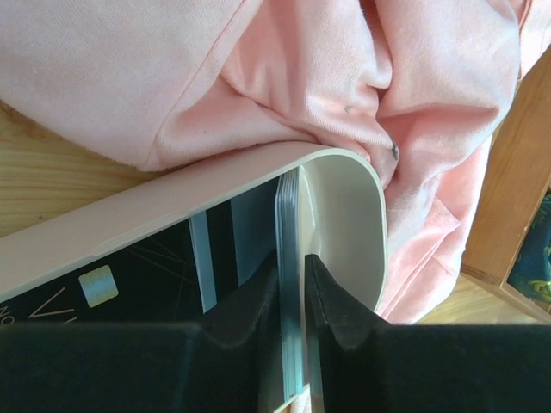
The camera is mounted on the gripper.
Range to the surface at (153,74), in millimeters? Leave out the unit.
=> 109
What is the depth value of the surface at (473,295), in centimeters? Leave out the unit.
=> 35.9
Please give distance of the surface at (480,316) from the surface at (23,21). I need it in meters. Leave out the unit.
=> 0.441
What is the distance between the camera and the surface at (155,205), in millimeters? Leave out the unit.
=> 109
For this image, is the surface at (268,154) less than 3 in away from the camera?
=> no
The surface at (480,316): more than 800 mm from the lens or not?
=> no
